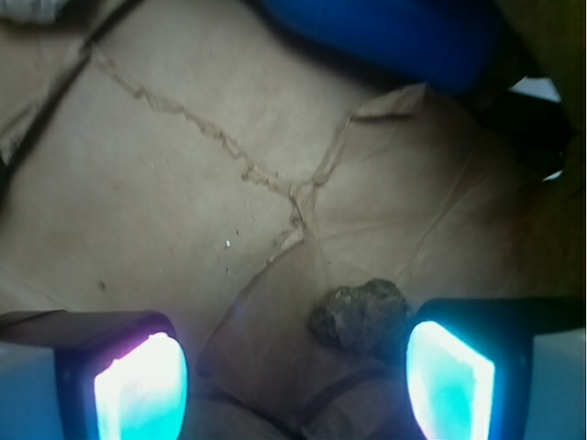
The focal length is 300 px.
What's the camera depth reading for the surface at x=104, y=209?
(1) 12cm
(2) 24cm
(1) 12cm
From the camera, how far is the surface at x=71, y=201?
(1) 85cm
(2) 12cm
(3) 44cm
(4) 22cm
(2) 12cm
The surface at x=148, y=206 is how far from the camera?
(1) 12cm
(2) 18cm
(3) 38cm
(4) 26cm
(1) 12cm
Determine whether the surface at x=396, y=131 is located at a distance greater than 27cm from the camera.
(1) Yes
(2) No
(2) No
